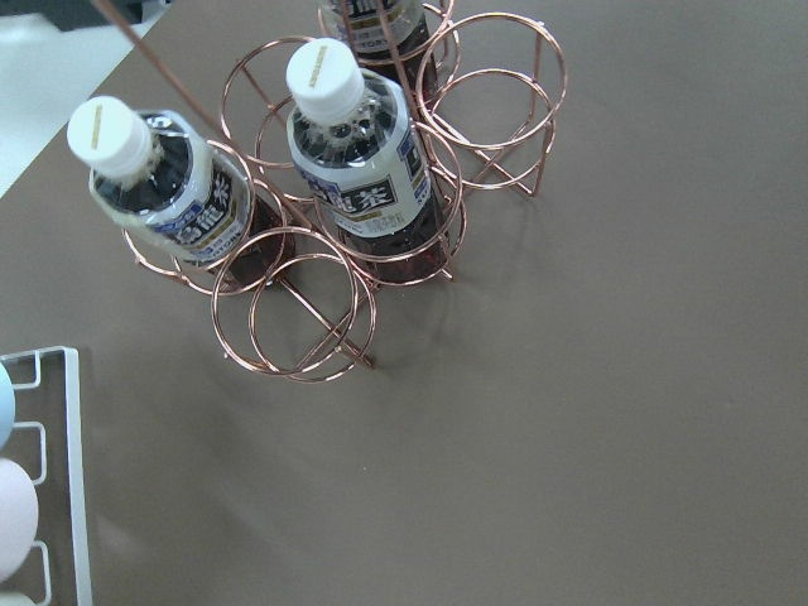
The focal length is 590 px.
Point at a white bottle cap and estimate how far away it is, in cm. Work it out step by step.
Location: (323, 75)
Endpoints: (294, 97), (358, 66)
Size in the image = √((358 − 294)² + (97 − 66)²) = 71 px
Real size ≈ 3.0 cm
Distance from the camera = focal length × real size ÷ size in the image = 590 × 3.0 ÷ 71 = 24.9 cm
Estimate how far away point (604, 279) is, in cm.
42.4
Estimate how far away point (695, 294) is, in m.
0.41
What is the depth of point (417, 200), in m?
0.32
